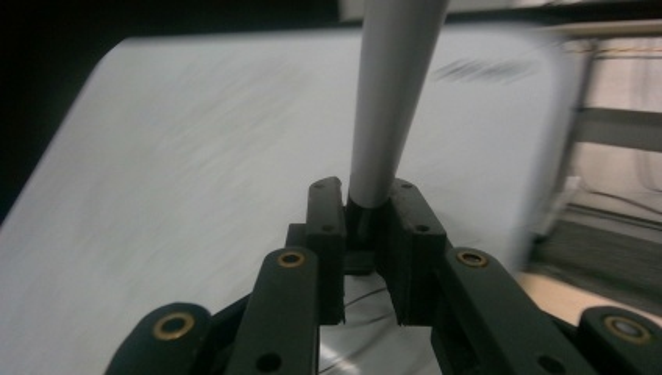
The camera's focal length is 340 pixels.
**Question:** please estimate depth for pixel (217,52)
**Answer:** Roughly 22.3 cm.

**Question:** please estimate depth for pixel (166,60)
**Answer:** Roughly 25.8 cm.

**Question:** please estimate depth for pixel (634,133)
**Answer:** Roughly 124.6 cm.

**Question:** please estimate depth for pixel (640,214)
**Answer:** Roughly 132.6 cm.

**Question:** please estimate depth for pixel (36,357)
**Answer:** Roughly 20.1 cm.

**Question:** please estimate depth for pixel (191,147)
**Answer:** Roughly 19.8 cm.

